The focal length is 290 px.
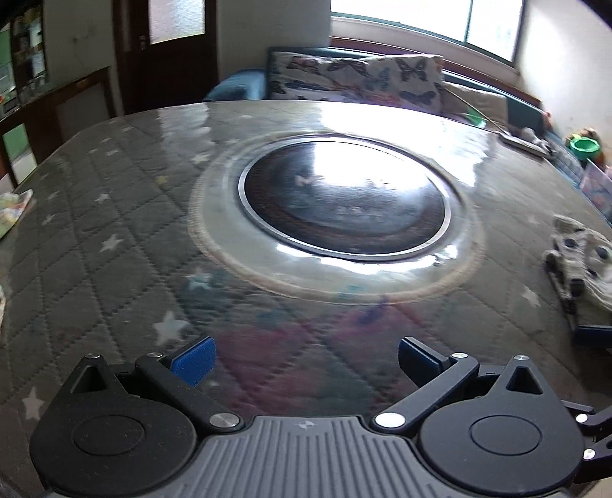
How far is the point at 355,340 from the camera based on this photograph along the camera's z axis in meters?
0.158

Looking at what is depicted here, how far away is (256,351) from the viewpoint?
14.9 cm

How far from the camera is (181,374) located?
0.317ft

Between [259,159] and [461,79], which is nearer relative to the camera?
[259,159]

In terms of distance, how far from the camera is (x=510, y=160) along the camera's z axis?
0.405 m

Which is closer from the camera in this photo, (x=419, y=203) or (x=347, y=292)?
(x=347, y=292)

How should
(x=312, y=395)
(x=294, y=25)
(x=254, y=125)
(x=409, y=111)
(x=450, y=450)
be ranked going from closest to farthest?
(x=450, y=450), (x=312, y=395), (x=254, y=125), (x=409, y=111), (x=294, y=25)

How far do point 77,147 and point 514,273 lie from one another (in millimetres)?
654

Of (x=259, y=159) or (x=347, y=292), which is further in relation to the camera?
(x=259, y=159)

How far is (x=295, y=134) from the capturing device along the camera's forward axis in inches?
13.79

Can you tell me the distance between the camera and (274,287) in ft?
0.588

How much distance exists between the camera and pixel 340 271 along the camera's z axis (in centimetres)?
19.3

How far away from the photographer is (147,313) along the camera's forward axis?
0.157 metres

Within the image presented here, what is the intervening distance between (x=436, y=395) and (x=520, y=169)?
0.507m

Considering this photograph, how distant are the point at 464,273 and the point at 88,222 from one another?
337 mm

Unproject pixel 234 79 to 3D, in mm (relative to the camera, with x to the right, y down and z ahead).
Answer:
(-366, -943, 1158)

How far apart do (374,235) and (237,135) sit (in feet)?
0.798

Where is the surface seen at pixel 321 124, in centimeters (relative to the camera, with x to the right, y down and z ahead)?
(2.0, -21.4, 38.6)

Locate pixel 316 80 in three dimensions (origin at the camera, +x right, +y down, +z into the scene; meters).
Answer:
(0.049, -1.070, 1.371)

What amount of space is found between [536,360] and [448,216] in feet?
0.511

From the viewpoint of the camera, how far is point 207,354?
119 mm

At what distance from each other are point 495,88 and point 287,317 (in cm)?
264.0

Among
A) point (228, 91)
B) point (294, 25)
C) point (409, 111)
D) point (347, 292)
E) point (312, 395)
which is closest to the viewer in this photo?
point (312, 395)
